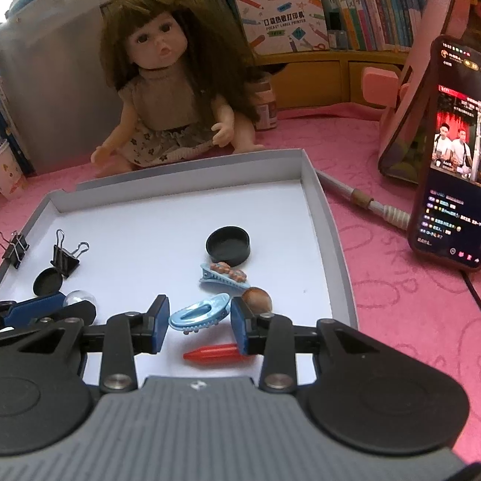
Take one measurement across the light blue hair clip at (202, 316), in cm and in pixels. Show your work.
True size ~ 1.5 cm
Opposite edges: (196, 302), (207, 327)
Size in the image = sqrt((207 - 196)**2 + (327 - 302)**2) = 27 px
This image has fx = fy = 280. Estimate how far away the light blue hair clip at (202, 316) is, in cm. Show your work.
Depth = focal length * true size / size in the image = 280 * 1.5 / 27 = 15.6 cm
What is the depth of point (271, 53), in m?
0.306
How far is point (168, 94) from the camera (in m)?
0.290
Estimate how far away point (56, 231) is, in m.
0.292
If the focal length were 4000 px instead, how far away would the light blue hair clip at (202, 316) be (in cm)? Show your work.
Depth = focal length * true size / size in the image = 4000 * 1.5 / 27 = 222.2 cm
